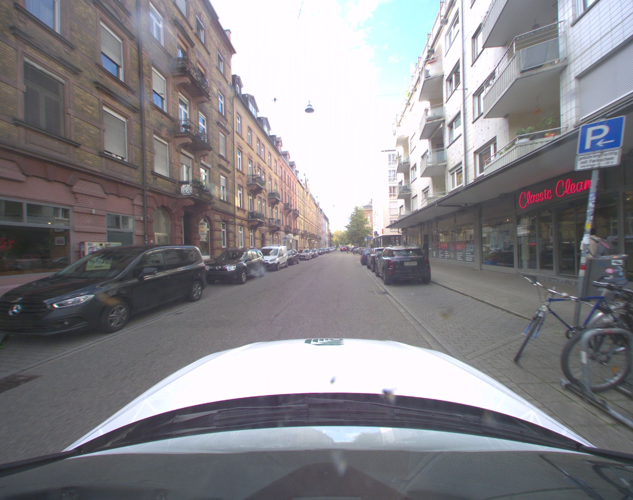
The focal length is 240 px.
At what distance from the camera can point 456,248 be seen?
14.7 metres

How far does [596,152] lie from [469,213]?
1048 centimetres

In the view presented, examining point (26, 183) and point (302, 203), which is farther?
point (302, 203)

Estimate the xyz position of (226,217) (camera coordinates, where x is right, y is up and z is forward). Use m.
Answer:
(-7.72, 2.50, 19.41)

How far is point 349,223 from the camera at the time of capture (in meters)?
63.7

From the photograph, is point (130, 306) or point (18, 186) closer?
point (130, 306)

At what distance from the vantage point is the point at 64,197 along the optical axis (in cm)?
822

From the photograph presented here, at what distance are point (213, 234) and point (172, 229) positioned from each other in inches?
152

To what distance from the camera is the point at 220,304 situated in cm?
681

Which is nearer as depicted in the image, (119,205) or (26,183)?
(26,183)

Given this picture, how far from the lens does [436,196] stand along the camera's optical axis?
14.9 metres

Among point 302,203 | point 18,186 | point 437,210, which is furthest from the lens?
point 302,203

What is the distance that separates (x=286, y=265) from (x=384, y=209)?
2713cm

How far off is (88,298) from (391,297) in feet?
23.5

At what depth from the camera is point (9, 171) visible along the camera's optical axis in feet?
22.3

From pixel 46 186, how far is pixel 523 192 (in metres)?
16.5

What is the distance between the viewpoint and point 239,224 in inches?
875

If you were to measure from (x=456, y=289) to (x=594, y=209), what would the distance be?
4.57m

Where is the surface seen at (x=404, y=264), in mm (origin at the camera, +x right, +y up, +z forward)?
(3254, -592, 9210)

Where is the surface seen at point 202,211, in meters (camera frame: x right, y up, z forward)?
(-7.65, 2.36, 15.23)

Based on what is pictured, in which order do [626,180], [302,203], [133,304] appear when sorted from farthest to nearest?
[302,203], [626,180], [133,304]

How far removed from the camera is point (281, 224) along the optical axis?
35.6m

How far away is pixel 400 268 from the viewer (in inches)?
363
